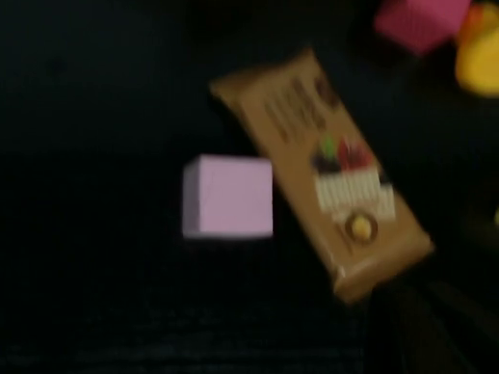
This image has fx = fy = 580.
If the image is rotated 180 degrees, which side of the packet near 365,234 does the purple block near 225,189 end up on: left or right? right
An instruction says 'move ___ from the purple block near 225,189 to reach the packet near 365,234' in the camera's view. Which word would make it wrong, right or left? left
